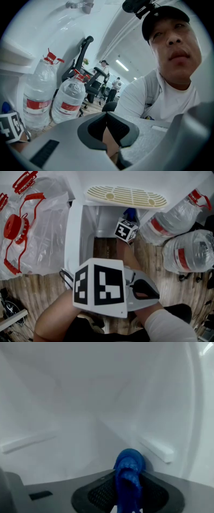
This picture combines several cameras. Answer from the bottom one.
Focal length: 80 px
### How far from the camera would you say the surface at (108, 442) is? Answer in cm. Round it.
20cm

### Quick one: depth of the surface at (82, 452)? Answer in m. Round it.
0.21m

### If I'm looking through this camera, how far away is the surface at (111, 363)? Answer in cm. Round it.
17cm

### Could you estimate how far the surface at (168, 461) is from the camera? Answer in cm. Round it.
6cm

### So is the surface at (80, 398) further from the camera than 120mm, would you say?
Yes

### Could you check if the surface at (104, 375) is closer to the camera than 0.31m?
Yes

